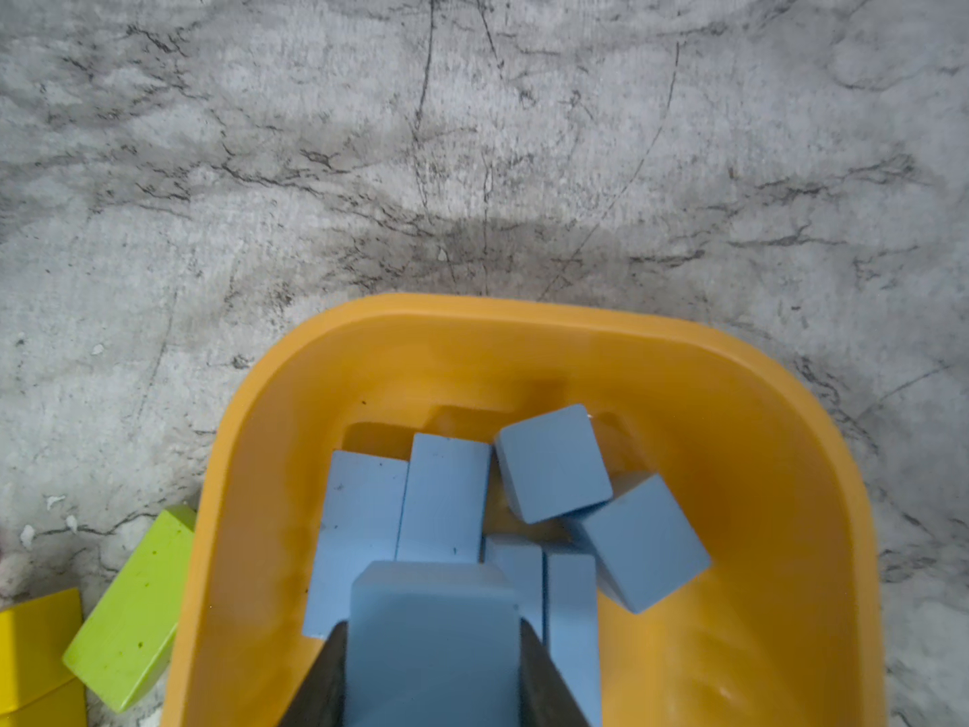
Prompt: Pulled directly away from the camera, would the blue block at 433,644 lead the way ahead of the blue brick at 366,481?
Response: no

Prompt: Would the blue block at 433,644 need a longer hook than the blue brick at 366,481 to pull it in to the camera?
Response: no

